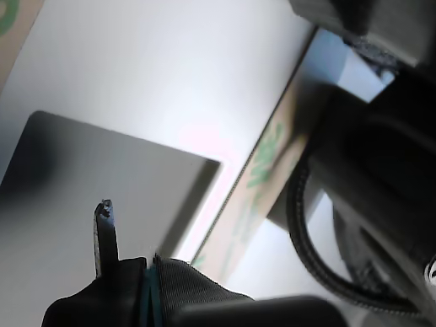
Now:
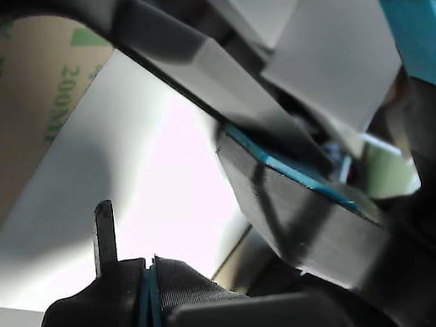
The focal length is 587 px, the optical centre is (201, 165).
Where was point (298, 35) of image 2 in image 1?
out of view
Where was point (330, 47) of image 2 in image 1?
out of view
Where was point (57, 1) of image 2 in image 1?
out of view
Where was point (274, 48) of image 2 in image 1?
out of view
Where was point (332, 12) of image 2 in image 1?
out of view
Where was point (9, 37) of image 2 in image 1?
out of view
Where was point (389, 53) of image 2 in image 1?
out of view
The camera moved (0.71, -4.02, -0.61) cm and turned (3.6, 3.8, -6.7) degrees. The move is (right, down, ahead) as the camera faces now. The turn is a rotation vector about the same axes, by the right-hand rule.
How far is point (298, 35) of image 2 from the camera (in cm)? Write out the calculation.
Match in image 1: out of view, so can't triangulate
Estimated depth ~ 32.3 cm
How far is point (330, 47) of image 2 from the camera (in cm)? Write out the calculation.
Match in image 1: out of view, so can't triangulate
Estimated depth ~ 31.1 cm
